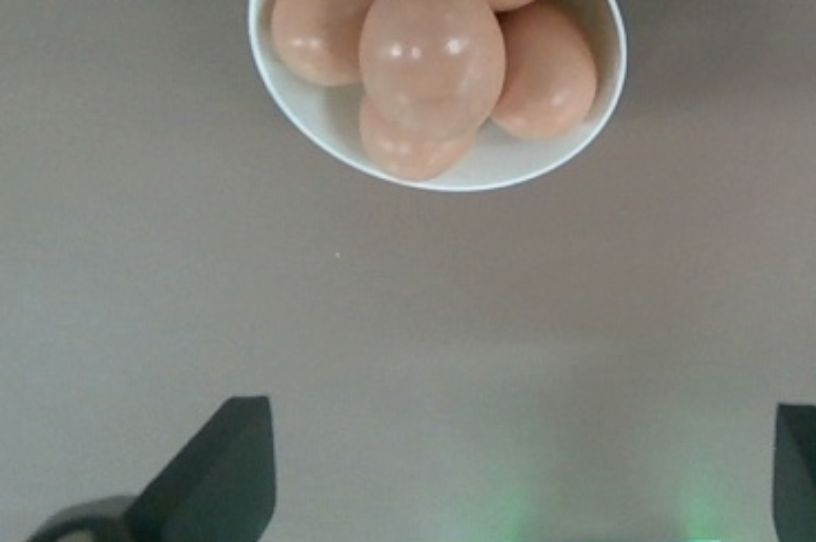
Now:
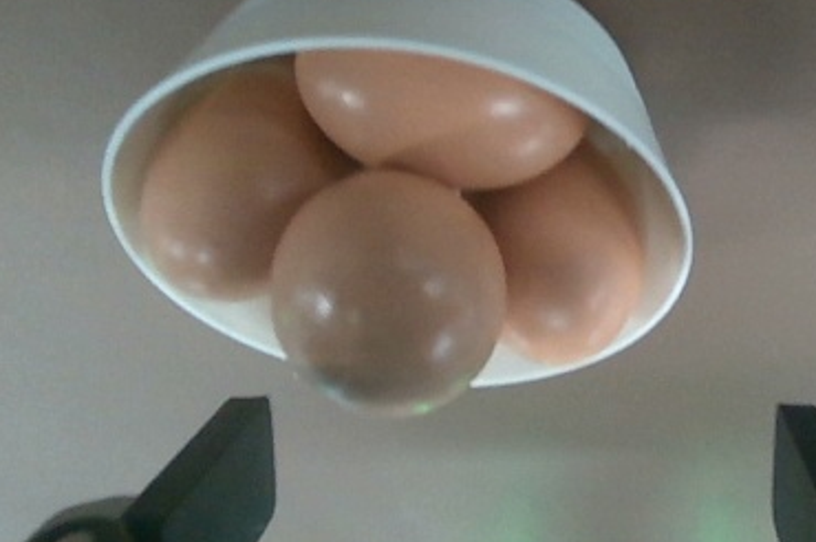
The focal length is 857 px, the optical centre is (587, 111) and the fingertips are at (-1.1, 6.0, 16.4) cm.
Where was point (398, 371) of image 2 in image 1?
[437, 95]
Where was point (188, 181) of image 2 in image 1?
out of view
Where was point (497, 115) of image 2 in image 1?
out of view
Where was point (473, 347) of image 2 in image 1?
[484, 93]
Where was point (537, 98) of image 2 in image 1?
out of view
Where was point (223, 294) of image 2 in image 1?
[323, 75]
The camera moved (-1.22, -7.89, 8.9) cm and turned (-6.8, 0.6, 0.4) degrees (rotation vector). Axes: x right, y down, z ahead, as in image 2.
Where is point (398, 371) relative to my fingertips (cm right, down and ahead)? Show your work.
Same point in image 1: (437, 95)
Lens distortion: small
Without the rotation = (437, 95) rotated by (6.8, -0.6, -0.4) degrees = (426, -6)
Disparity in y = -6 - 371 = -377 px
Pixels from centre = -6 - 111 = -117 px
Depth = (focal length * move down - pixels from centre * move ahead) / disparity = (857 * (-7.89) - (-117) * 8.9) / (-377) = (-6761.73 - (-1041.3)) / (-377) = -5720.43 / (-377) = 15.2 cm
Right of the camera = (x - centre x) * depth / focal length = (398 - 587) * 15.2 / 857 = -3.4 cm
Down from the camera = (y - centre y) * depth / focal length = (371 - 111) * 15.2 / 857 = 4.6 cm
Offset = (right, down, depth) - fingertips = (-3.4, 4.6, 15.2) - (-1.1, 6.0, 16.4) = (-2.3, -1.4, -1.2) cm
Between the fingers? maybe
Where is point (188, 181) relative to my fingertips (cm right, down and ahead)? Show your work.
Same point in image 1: out of view, so can't triangulate
Depth ≈ 16.7 cm
Right of the camera = (x - centre x) * depth / focal length = (188 - 587) * 16.7 / 857 = -7.8 cm
Down from the camera = (y - centre y) * depth / focal length = (181 - 111) * 16.7 / 857 = 1.4 cm
Offset = (right, down, depth) - fingertips = (-7.8, 1.4, 16.7) - (-1.1, 6.0, 16.4) = (-6.7, -4.6, 0.3) cm
Between the fingers? no
